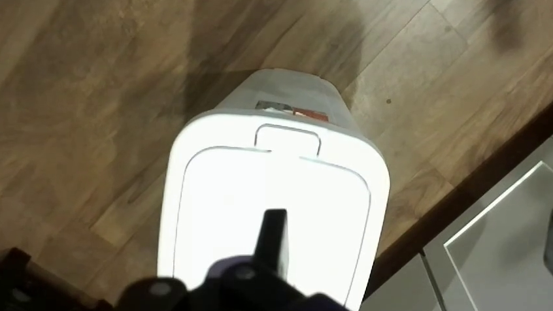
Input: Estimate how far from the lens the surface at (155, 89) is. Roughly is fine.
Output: The range from the camera to the surface at (155, 89) is 1.2m.
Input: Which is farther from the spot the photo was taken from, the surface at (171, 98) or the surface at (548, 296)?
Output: Between the surface at (548, 296) and the surface at (171, 98), the one that lies farther from the camera is the surface at (171, 98).
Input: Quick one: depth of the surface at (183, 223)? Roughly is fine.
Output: The camera is separated from the surface at (183, 223) by 0.7m.
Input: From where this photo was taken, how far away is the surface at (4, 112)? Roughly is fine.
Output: Measured from the camera, the surface at (4, 112) is 1.3m away.
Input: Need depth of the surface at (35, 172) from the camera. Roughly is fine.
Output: The surface at (35, 172) is at a depth of 1.3m.
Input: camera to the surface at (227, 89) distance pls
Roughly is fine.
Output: The range from the camera to the surface at (227, 89) is 1.2m.
